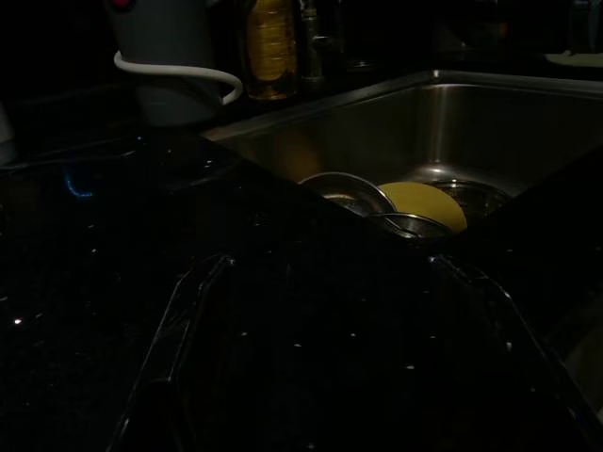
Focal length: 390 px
Say whether the surface at (497, 194) is located less than 40 in from the camera that shot this. Answer in JSON. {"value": true}
Camera-to-surface at (578, 89) range, in inches? Answer in JSON. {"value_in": 21.8}
Going by depth from the camera, is the surface at (334, 103) the nearer one relative to the surface at (26, 309)? Answer in JSON. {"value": false}
please estimate depth for the surface at (209, 222)
In inches, please. Answer in JSON. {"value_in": 10.3}
closer one? the surface at (480, 85) / the surface at (582, 103)
Answer in JSON. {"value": "surface at (582, 103)"}
